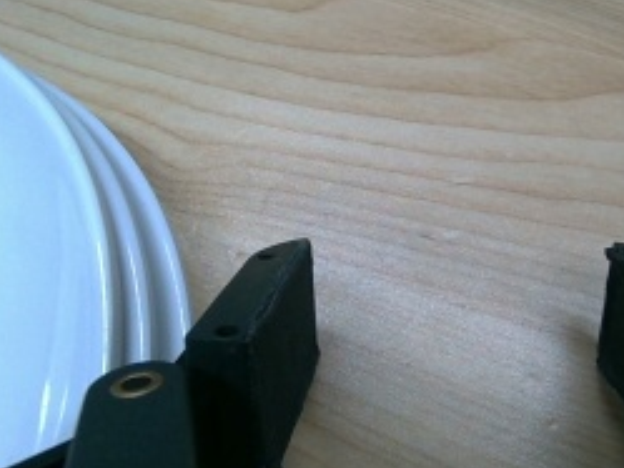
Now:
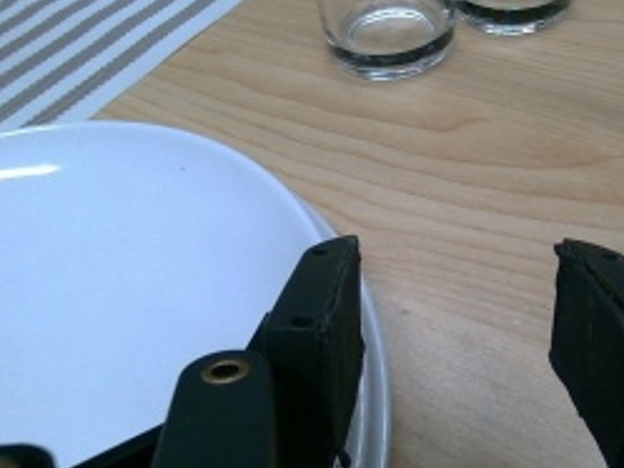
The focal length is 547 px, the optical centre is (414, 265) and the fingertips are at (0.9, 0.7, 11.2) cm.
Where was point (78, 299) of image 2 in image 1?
out of view
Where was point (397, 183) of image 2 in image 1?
[233, 82]
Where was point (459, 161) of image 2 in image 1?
[317, 49]
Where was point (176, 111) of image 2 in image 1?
out of view
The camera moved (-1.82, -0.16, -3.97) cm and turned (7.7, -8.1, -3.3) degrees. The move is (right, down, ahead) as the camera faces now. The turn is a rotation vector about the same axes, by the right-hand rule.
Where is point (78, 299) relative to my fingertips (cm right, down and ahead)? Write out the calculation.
In image 1: out of view, so can't triangulate
Estimated depth ~ 16.9 cm
Right of the camera = (x - centre x) * depth / focal length = (78 - 414) * 16.9 / 547 = -10.4 cm
Down from the camera = (y - centre y) * depth / focal length = (299 - 265) * 16.9 / 547 = 1.1 cm
Offset = (right, down, depth) - fingertips = (-10.4, 1.1, 16.9) - (0.9, 0.7, 11.2) = (-11.3, 0.4, 5.7) cm
Between the fingers? no
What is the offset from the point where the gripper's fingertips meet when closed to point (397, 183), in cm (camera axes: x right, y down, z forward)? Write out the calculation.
In image 1: (233, 82)
Lens distortion: small
Corrected for the turn = (233, 82) rotated by (-7.7, 8.1, 3.3) degrees = (328, 158)
Shift in x = 328 - 397 = -69 px
Pixels from centre = 328 - 414 = -86 px
Depth = (focal length * move right - pixels from centre * move ahead) / shift = (547 * (-1.82) - (-86) * (-3.97)) / (-69) = (-995.54 - 341.42) / (-69) = -1336.96 / (-69) = 19.4 cm
Right of the camera = (x - centre x) * depth / focal length = (397 - 414) * 19.4 / 547 = -0.6 cm
Down from the camera = (y - centre y) * depth / focal length = (183 - 265) * 19.4 / 547 = -2.9 cm
Offset = (right, down, depth) - fingertips = (-0.6, -2.9, 19.4) - (0.9, 0.7, 11.2) = (-1.5, -3.6, 8.2) cm
Between the fingers? no
